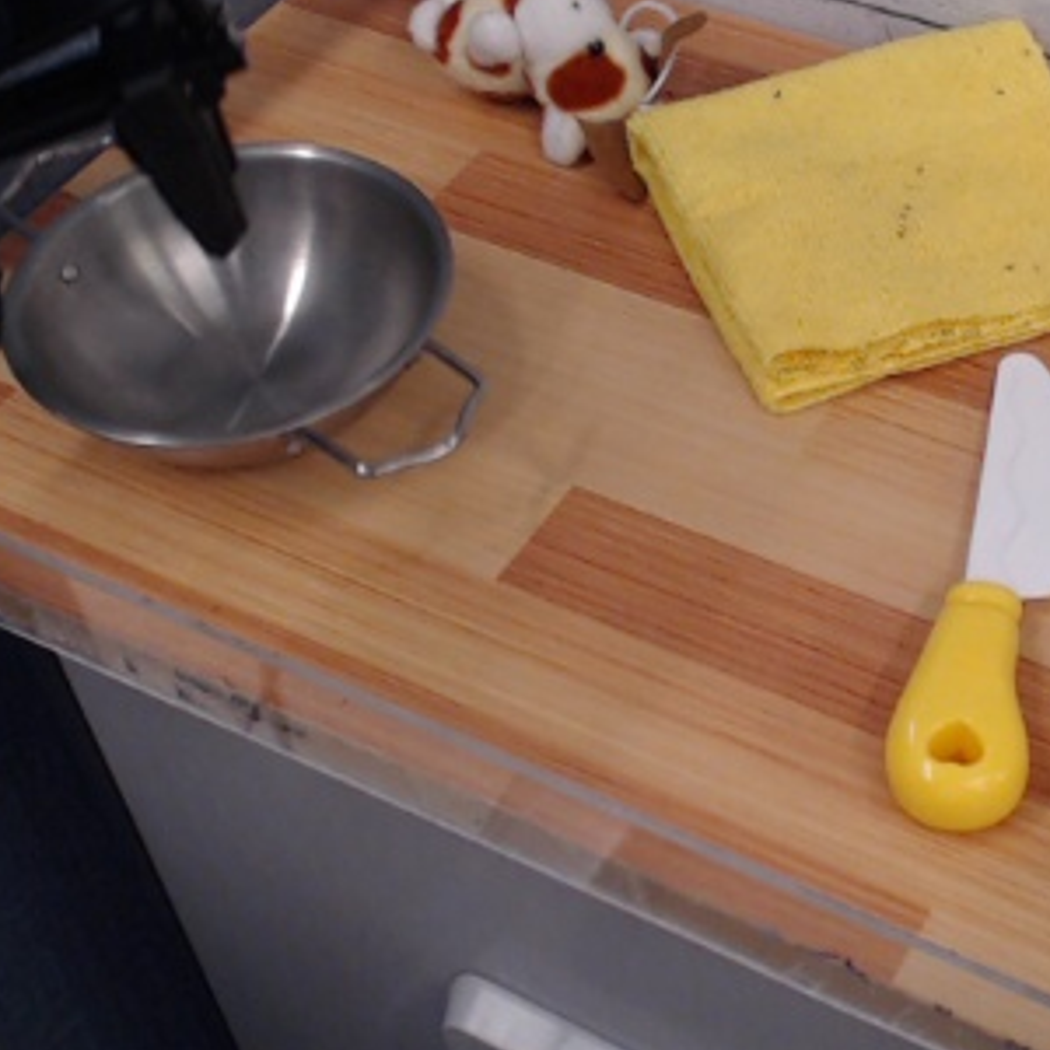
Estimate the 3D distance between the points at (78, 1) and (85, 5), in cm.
0.2
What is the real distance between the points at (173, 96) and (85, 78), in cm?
2.1
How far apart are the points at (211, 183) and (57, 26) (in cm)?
4.5
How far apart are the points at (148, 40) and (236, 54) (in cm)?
1.7
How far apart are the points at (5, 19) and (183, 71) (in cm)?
3.3
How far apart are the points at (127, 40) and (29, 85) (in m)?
0.03
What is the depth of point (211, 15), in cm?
41.5
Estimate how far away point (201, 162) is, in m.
0.42
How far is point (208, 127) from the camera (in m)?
0.42
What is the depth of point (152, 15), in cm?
40.8
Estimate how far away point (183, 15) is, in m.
0.41
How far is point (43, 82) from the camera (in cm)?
41.5
